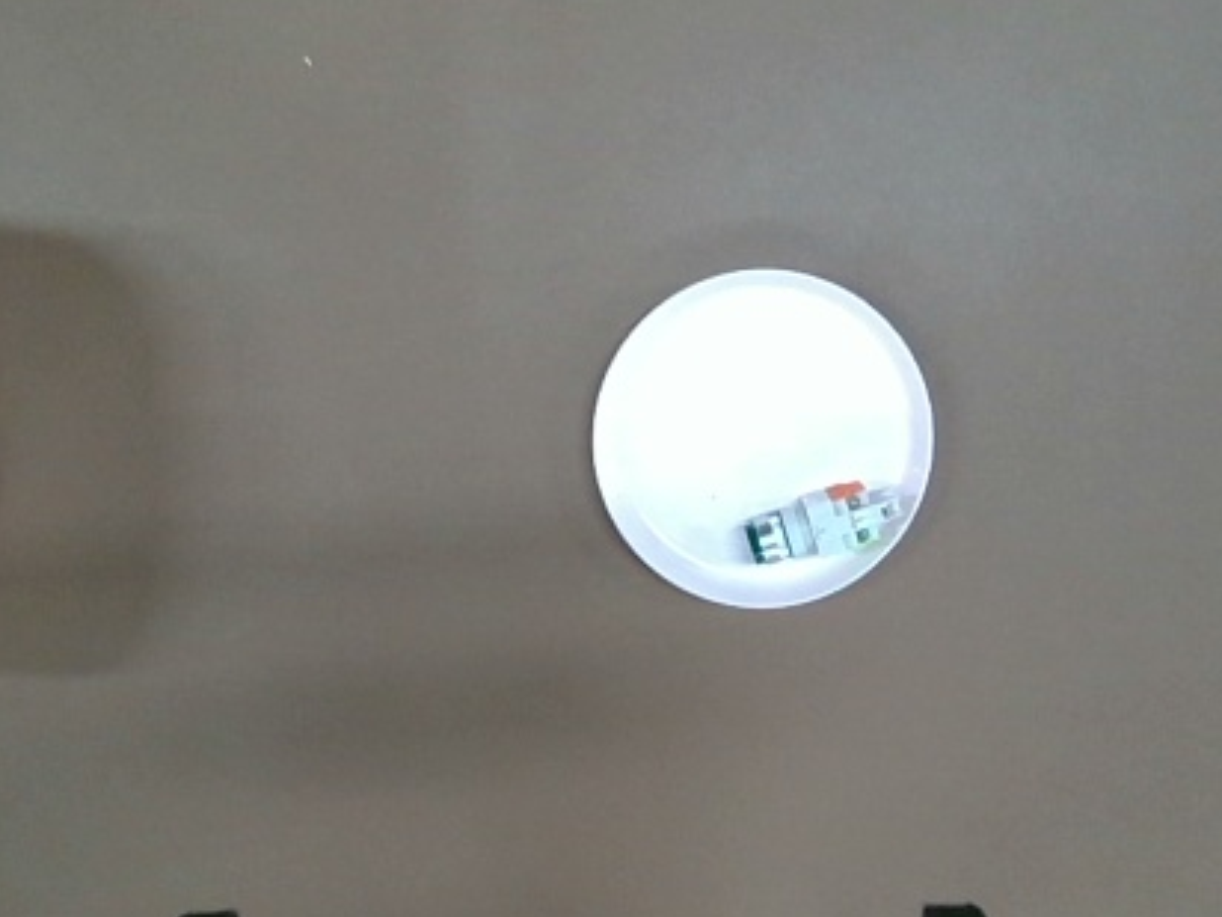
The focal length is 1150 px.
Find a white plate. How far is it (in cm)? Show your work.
Position in the image: (760, 390)
Edges: (594, 439), (932, 439)
Apparent size = 932 - 594 = 338 px
Real size ≈ 18.5 cm
Distance from the camera = focal length · real size / apparent size = 1150 · 18.5 / 338 = 62.9 cm
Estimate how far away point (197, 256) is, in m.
0.64
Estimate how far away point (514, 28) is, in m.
0.61
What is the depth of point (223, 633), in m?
0.67
